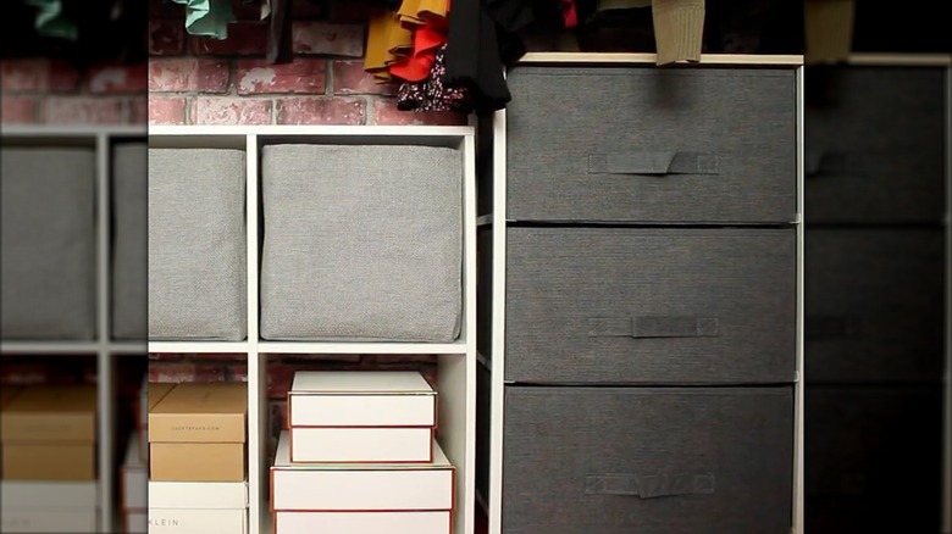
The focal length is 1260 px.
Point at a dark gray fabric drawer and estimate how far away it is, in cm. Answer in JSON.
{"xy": [651, 144], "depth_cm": 196.8}
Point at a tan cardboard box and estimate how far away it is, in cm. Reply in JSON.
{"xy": [199, 433], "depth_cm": 200.0}
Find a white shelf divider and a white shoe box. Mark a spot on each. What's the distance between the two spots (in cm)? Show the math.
White shelf divider: at (360, 346), depth ≈ 201.5 cm
White shoe box: at (361, 485), depth ≈ 199.0 cm
Difference across the image ≈ 21.8 cm
Depth difference = 201.5 - 199.0 = 2.5 cm
Distance = √(difference across the image² + depth difference²) = √(21.8² + 2.5²) = 21.9 cm
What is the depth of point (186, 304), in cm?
198.7
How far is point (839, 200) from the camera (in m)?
0.859
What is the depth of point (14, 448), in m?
0.886
